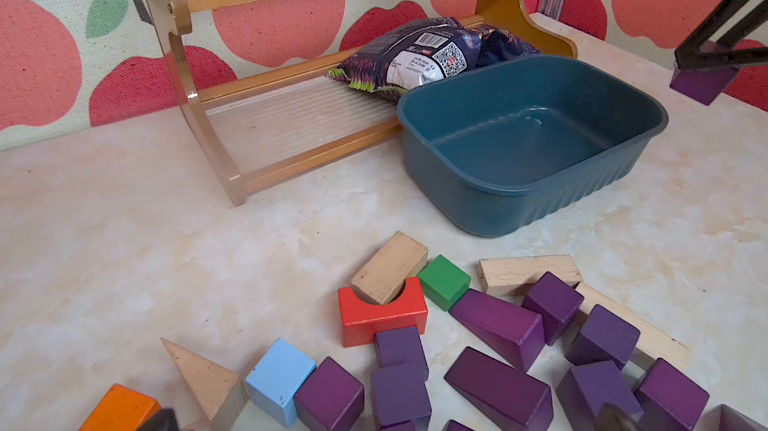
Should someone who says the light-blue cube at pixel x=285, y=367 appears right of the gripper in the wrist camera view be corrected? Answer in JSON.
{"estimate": "yes"}
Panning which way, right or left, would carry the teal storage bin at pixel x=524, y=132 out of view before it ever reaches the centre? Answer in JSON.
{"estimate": "left"}
